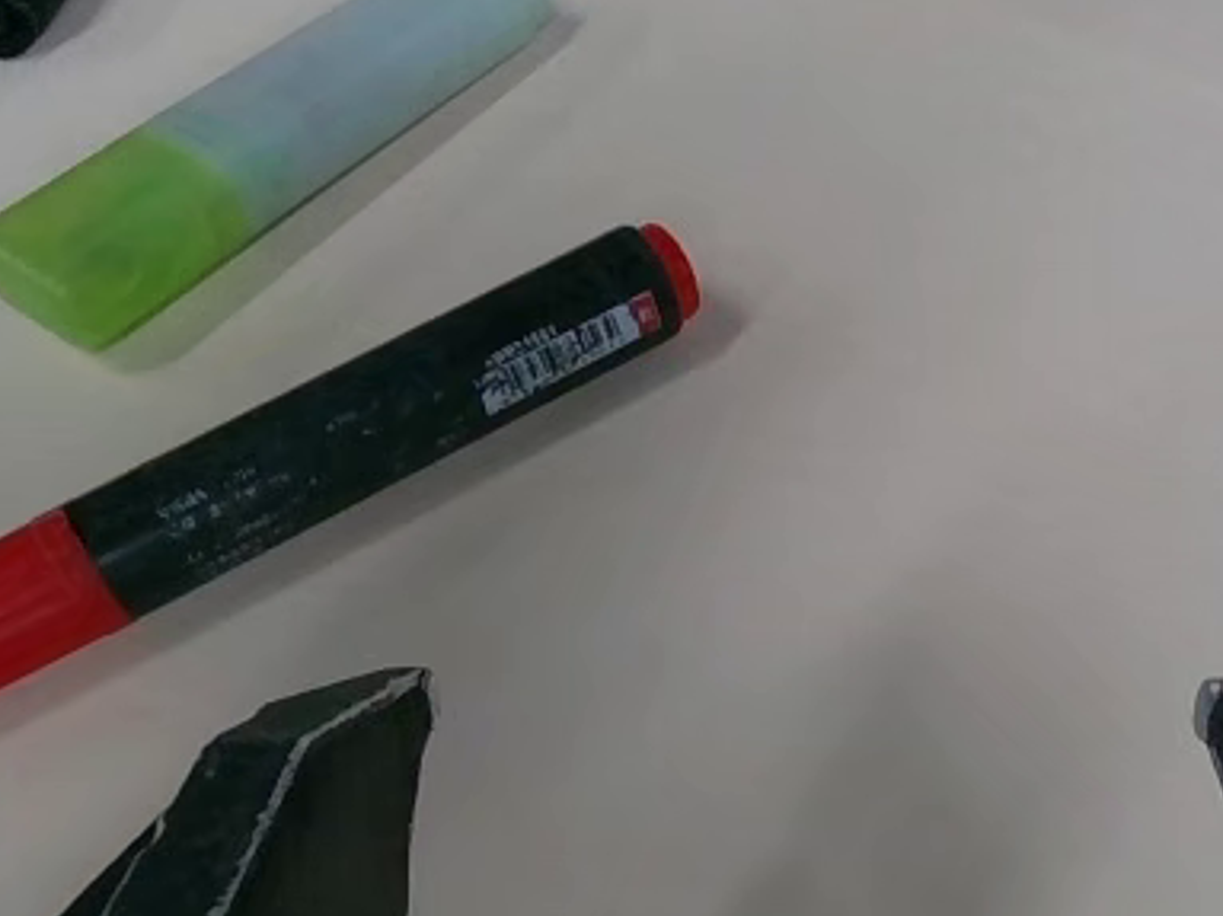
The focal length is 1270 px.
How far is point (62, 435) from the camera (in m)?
0.200
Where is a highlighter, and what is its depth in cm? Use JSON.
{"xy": [260, 142], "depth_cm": 22.3}
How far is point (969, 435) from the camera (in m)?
0.196
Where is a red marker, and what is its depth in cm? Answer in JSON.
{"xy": [260, 477], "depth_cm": 18.0}
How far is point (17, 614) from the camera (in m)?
0.170
